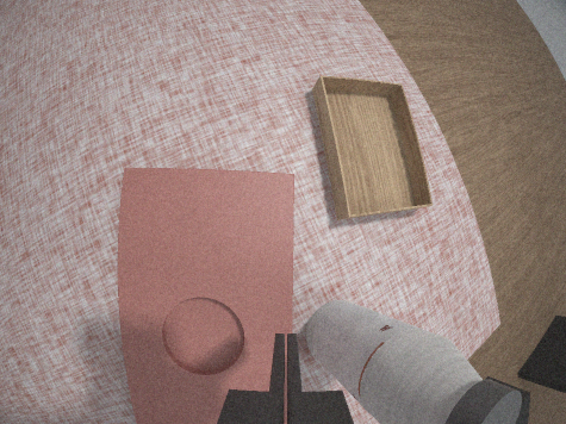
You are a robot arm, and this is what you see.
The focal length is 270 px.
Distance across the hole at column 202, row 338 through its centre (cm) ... 5.3
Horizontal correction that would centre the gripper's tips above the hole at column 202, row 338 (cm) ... 4.4
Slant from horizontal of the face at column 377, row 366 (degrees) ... 90
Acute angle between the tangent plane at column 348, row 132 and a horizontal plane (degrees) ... 0
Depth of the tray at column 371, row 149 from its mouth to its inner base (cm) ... 1.9
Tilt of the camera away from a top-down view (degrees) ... 14
